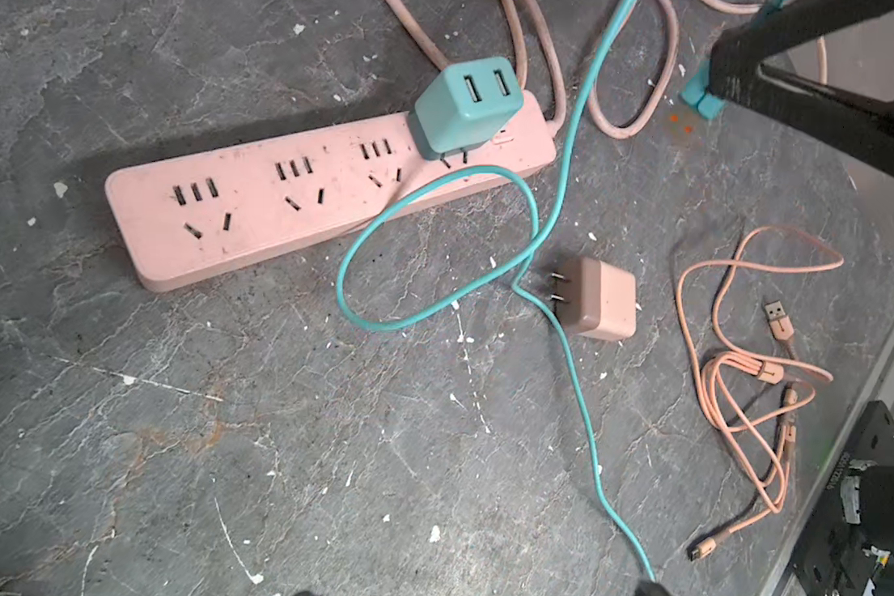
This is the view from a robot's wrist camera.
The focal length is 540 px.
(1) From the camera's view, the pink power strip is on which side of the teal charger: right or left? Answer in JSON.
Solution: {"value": "left"}
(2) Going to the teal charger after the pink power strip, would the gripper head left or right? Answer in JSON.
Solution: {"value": "right"}
